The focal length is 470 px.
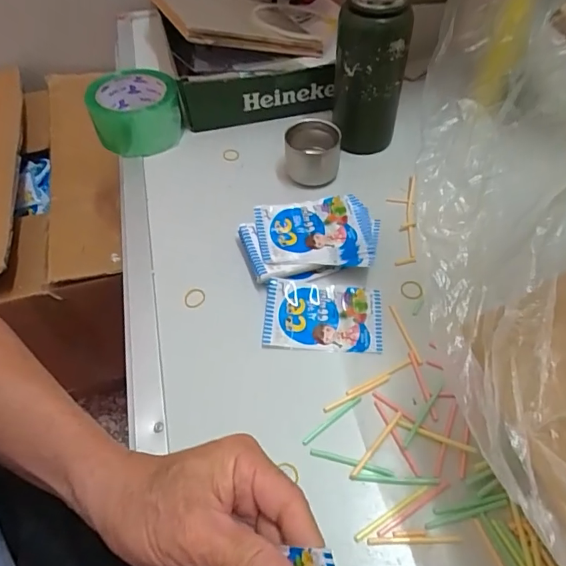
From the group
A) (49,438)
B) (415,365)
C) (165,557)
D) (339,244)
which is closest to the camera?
(165,557)

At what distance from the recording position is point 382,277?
0.448 metres

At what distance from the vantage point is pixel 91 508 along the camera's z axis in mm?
258

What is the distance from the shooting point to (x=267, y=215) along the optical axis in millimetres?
464

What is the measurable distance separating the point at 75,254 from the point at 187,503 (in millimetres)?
557

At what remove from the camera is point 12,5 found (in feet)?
3.020

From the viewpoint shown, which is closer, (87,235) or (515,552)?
(515,552)

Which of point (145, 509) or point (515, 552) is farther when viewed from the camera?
point (515, 552)

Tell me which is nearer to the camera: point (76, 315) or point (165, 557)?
point (165, 557)

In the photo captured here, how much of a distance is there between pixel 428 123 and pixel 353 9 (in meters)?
0.236

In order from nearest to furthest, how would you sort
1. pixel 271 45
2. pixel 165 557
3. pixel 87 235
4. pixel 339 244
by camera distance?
pixel 165 557 → pixel 339 244 → pixel 271 45 → pixel 87 235

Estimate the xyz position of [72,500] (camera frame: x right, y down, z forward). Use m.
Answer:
(-0.120, 0.124, 0.271)

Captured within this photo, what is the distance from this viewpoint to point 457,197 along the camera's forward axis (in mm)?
281

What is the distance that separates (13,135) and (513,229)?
753 millimetres

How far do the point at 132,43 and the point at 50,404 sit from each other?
69.9 cm

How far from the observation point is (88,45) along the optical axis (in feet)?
2.784

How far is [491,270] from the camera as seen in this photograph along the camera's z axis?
28.5 centimetres

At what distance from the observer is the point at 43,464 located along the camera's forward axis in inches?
10.91

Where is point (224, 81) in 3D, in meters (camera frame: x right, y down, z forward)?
(-0.068, -0.234, 0.545)

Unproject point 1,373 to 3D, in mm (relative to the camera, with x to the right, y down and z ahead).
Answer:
(-180, 58, 305)

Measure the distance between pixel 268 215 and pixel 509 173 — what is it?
0.790ft

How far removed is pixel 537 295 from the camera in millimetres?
237

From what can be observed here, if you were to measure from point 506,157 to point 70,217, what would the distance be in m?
0.635
